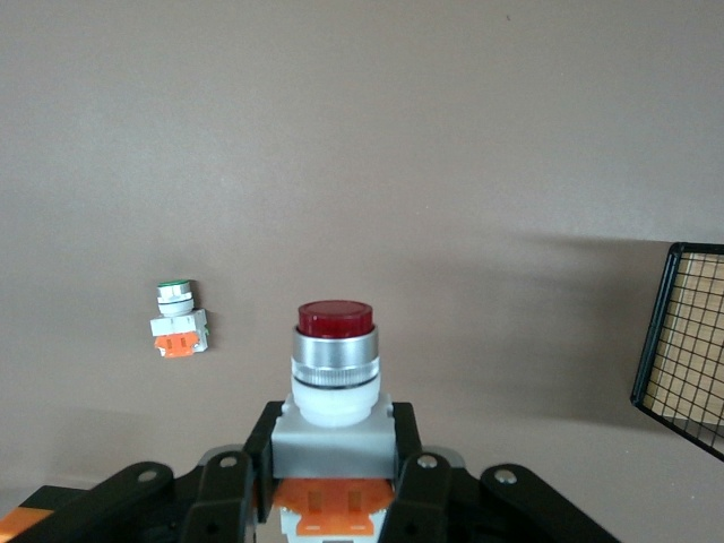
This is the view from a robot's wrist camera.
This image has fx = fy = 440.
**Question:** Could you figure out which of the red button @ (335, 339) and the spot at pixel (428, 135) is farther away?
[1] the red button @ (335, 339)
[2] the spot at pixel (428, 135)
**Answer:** 2

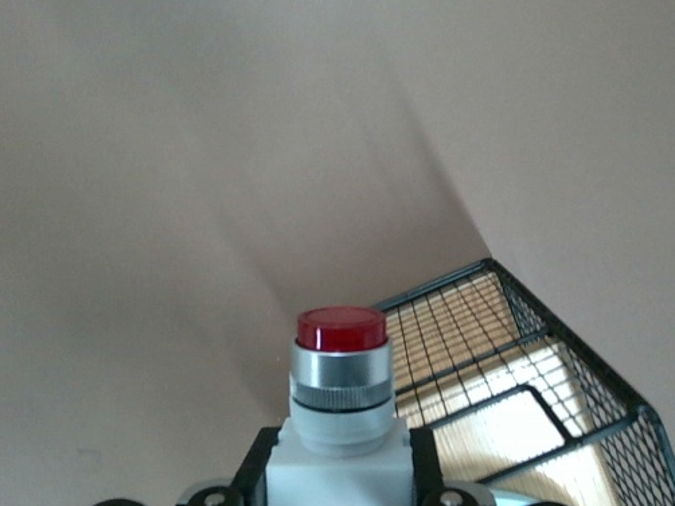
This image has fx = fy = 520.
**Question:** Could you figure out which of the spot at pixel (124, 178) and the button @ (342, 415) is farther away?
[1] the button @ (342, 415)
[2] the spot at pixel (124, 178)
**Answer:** 2

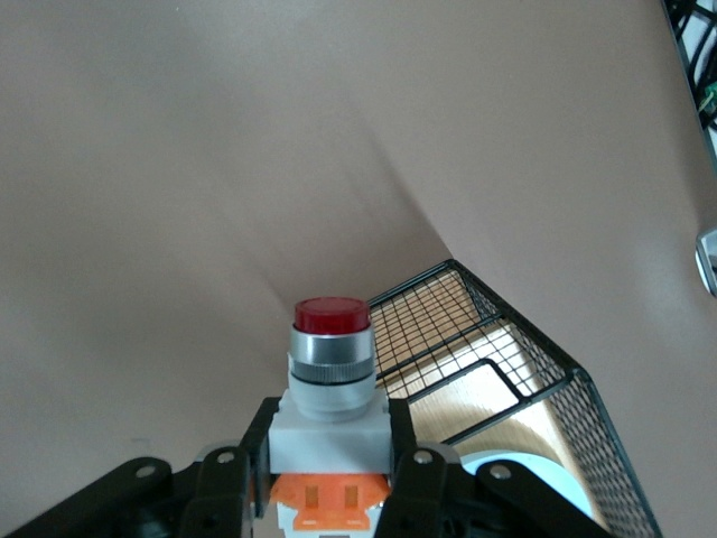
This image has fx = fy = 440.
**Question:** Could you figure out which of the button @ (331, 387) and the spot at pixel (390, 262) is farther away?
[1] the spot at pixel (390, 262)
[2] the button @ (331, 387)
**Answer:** 1

